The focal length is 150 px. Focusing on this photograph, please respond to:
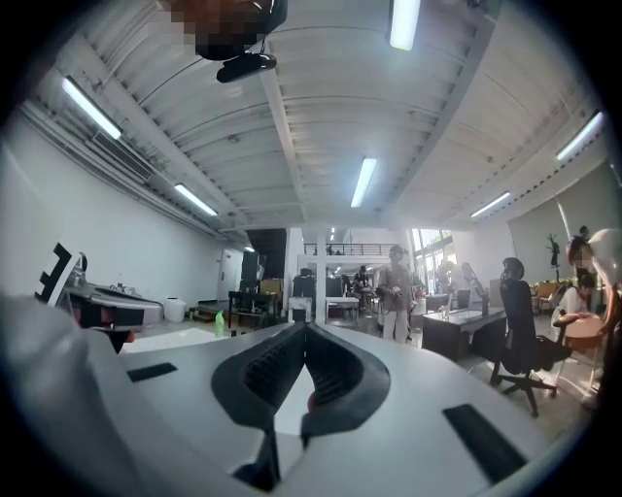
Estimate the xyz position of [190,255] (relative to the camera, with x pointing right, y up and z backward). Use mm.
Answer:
(-3179, -160, -3304)

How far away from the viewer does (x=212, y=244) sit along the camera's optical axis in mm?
4140

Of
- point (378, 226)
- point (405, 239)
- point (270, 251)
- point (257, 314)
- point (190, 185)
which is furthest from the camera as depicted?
point (405, 239)

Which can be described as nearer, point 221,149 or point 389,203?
point 221,149

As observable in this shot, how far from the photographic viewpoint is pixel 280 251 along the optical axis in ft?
14.003

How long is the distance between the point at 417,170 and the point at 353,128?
3.696 feet

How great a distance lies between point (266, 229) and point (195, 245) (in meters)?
2.094

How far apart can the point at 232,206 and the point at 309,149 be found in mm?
2161

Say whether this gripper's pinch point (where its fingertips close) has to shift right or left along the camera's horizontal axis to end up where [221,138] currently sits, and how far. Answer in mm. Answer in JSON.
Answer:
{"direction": "left", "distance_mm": 1144}

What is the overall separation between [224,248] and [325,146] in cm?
458.7

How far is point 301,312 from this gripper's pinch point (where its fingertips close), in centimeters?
282.1

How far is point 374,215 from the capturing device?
3.510m

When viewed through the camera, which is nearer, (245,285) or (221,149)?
(221,149)

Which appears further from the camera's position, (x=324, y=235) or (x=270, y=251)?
(x=270, y=251)

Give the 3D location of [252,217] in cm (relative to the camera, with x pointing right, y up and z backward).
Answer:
(-153.8, 86.0, -374.0)

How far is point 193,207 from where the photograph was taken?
2907 mm

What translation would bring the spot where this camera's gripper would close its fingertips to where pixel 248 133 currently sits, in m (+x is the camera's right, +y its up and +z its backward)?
(-0.753, 1.506, -1.355)

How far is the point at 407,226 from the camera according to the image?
3396 millimetres

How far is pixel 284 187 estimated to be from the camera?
2.571 meters

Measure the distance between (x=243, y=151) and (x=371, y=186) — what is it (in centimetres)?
219.6

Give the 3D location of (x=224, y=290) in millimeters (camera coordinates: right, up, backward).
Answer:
(-2991, -1454, -4675)

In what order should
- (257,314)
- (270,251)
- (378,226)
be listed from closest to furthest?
(257,314) → (378,226) → (270,251)

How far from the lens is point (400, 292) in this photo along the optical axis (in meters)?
1.693

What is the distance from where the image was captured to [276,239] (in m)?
4.292

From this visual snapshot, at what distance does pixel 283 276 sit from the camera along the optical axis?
4.116m

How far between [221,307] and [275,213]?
126.64 inches

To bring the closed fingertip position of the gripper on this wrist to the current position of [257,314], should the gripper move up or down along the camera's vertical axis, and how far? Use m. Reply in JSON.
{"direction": "down", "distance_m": 1.387}
